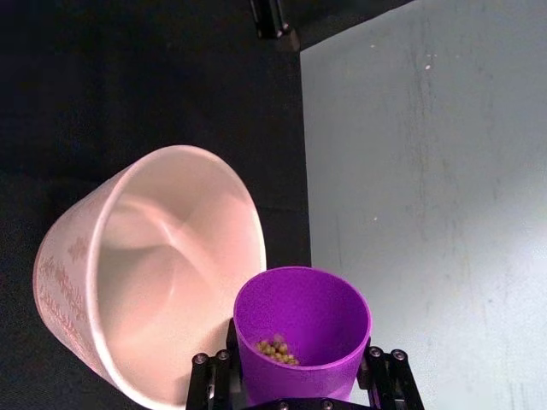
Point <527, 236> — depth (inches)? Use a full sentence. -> Point <527, 236> lies at roughly 24in from the camera.
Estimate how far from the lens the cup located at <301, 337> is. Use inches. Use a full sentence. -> The range from the camera to the cup located at <301, 337> is 6in.
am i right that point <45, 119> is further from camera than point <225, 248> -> No
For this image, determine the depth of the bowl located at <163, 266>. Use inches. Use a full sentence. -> The bowl located at <163, 266> lies at roughly 9in from the camera.
